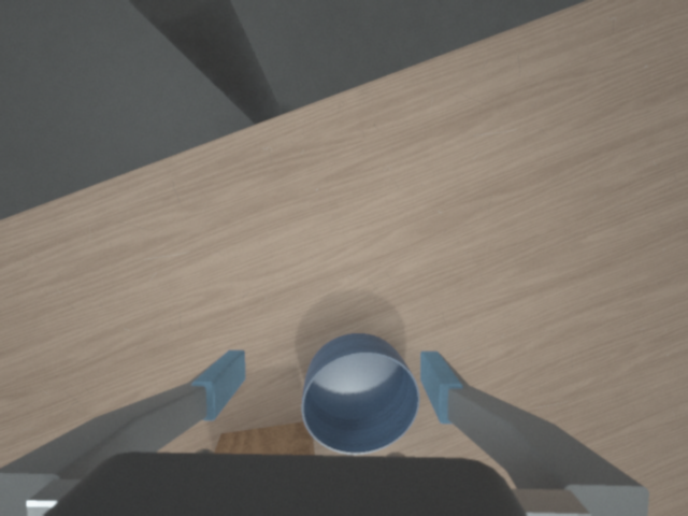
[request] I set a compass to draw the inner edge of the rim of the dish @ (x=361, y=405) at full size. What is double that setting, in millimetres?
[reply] Approximately 88 mm.
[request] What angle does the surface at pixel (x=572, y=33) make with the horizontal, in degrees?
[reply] Approximately 0°.
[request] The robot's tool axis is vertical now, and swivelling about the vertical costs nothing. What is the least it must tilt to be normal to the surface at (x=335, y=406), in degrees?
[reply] Approximately 0°.
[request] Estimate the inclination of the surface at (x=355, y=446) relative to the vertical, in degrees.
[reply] Approximately 1°.
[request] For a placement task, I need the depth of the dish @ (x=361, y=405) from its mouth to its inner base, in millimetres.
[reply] Approximately 33 mm.
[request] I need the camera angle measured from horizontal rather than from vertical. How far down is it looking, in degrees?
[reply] Approximately 75°.
